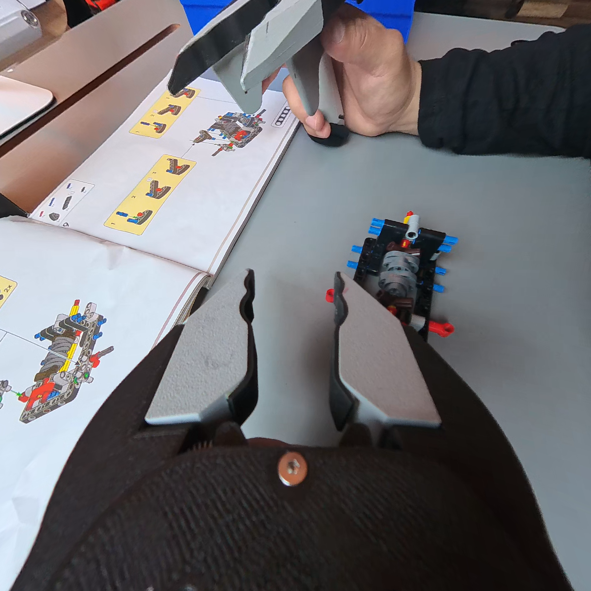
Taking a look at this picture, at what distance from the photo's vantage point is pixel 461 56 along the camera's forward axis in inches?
8.39

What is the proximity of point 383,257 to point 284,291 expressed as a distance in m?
0.08

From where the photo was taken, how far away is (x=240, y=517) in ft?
0.14

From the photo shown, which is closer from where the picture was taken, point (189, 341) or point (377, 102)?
point (189, 341)

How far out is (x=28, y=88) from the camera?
32.9 cm

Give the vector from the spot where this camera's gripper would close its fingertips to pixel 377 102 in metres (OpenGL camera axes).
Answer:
(0.072, 0.155, -0.066)

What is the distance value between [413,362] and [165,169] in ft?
0.93

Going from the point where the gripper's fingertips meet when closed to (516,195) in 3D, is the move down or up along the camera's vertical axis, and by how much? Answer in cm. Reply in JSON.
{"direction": "up", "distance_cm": 7.6}

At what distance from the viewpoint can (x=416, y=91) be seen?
0.749 ft

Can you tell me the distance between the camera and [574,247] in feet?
0.66

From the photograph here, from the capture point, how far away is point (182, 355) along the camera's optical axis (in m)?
0.08

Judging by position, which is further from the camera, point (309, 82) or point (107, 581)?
point (309, 82)

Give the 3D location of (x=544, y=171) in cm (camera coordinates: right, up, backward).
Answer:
(23.9, 11.9, -23.8)

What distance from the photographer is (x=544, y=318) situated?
17.5 centimetres

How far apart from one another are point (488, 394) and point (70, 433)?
0.26 meters

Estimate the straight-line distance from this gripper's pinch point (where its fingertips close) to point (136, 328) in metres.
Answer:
0.12

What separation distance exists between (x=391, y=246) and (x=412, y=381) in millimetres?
122

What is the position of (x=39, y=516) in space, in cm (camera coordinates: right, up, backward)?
(-13.6, -11.8, -13.2)

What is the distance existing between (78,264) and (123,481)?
8.07 inches

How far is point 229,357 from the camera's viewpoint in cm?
7.9

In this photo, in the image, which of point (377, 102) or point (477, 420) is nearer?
point (477, 420)

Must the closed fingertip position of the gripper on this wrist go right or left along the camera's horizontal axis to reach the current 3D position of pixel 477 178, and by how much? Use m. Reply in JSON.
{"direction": "right", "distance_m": 0.174}

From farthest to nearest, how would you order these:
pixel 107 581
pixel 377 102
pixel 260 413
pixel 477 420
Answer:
pixel 377 102, pixel 260 413, pixel 477 420, pixel 107 581

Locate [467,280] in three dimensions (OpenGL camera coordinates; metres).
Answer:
(0.131, 0.011, -0.190)

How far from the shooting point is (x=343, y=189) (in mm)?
236

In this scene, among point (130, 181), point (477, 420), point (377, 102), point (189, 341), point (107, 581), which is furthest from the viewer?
point (130, 181)

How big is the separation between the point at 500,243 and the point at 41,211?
40.5cm
